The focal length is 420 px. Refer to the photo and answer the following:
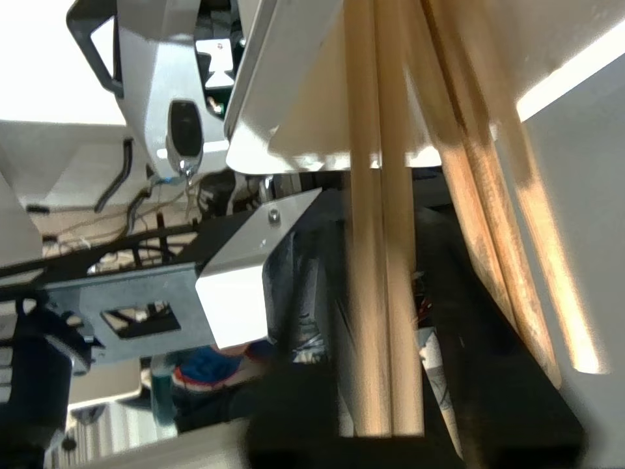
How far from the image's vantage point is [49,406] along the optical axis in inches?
12.41

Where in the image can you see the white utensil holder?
(313,84)

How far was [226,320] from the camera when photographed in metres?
0.378

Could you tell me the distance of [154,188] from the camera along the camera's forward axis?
136.6 cm

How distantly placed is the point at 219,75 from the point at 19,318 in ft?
1.363

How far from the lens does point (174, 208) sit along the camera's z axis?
1.456 meters

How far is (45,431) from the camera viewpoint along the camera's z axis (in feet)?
1.010

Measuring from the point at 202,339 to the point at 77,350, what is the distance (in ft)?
0.336

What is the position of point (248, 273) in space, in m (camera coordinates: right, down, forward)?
(-0.050, 0.030, 0.328)

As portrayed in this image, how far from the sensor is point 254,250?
1.076ft

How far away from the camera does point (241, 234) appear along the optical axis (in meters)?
0.336

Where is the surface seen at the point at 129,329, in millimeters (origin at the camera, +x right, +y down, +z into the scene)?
(-160, 83, 375)

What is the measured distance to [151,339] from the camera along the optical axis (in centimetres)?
39.0

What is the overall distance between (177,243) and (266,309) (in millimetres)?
98

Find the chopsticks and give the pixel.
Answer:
(378,294)
